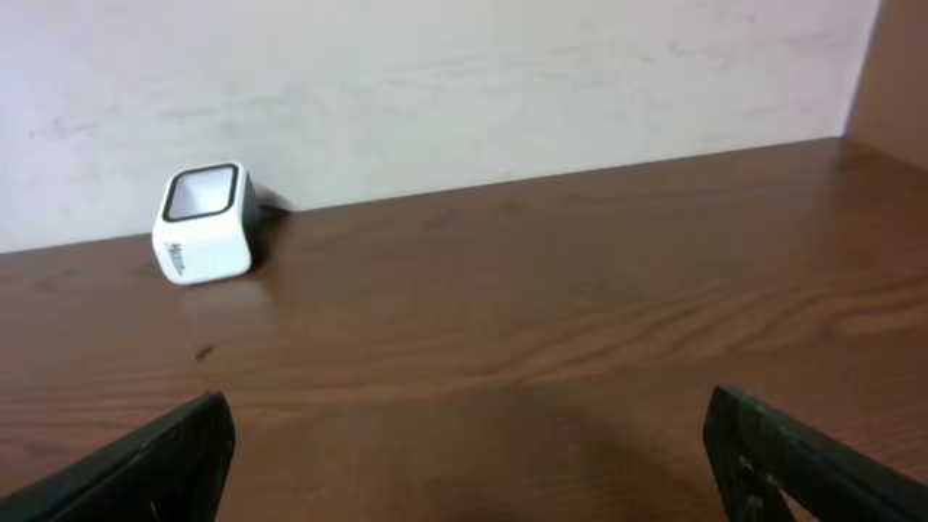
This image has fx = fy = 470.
The small white scanner near 205,225 sits on which side of the fingers, left or right? Format: JSON
Answer:
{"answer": "left"}
Measured only along the gripper's pointing direction, how far away from the fingertips is the small white scanner near 205,225? In inches, please. Format: JSON
Answer:
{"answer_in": 14.2}
